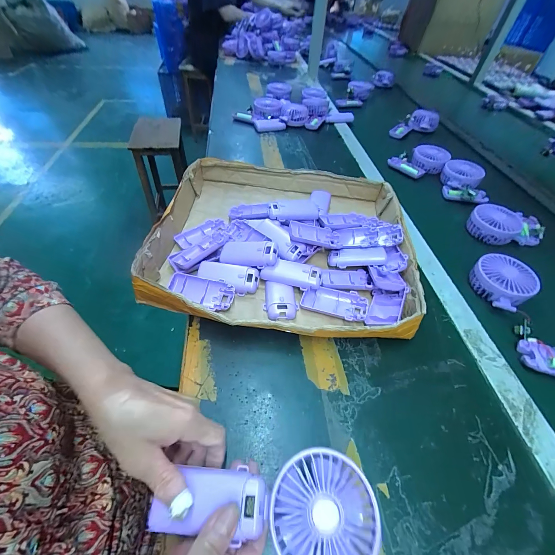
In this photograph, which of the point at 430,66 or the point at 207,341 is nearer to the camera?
the point at 207,341

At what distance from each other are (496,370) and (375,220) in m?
0.313

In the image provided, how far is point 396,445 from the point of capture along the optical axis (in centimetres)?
30.2

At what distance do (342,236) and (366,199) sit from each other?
159mm

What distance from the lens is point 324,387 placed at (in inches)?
13.30

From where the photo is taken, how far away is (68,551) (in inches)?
8.42

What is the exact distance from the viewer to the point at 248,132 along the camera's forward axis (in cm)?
84.8

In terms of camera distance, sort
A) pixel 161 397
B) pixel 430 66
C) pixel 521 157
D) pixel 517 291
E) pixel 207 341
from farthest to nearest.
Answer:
pixel 430 66 → pixel 521 157 → pixel 517 291 → pixel 207 341 → pixel 161 397

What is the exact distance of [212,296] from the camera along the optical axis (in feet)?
1.298

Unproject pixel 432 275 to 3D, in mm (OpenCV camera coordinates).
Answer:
(273, -4, 472)

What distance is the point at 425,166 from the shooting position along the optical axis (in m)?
0.716

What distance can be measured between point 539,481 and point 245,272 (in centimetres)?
41.9

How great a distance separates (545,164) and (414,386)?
1.041 meters

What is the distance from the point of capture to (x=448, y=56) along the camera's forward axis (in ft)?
5.721

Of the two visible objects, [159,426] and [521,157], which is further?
[521,157]

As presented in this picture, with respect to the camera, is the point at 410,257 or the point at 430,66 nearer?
the point at 410,257

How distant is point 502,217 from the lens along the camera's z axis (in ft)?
1.769

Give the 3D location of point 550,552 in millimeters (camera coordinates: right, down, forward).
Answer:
(260, 261, 254)

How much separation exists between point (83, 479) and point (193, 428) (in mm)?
131

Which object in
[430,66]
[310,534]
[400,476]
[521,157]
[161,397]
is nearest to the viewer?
[310,534]

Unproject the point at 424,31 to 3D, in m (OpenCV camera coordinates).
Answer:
(0.959, -1.599, 1.740)

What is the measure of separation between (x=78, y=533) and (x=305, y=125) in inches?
40.29

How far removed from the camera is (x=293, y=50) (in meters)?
1.611
